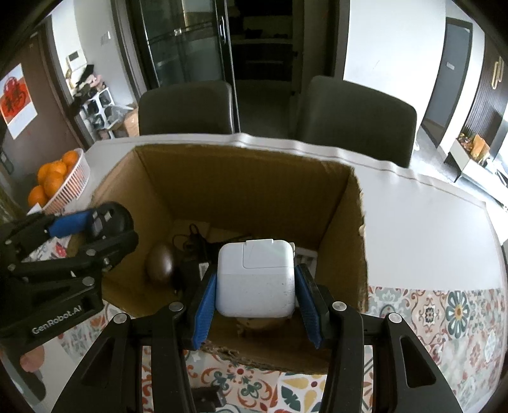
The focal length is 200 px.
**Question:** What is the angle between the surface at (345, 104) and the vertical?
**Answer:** 24°.

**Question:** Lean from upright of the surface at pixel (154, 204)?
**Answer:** 1°.

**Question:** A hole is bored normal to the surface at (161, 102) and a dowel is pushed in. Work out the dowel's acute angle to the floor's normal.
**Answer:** 63°.

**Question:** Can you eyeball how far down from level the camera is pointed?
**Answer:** 53°.

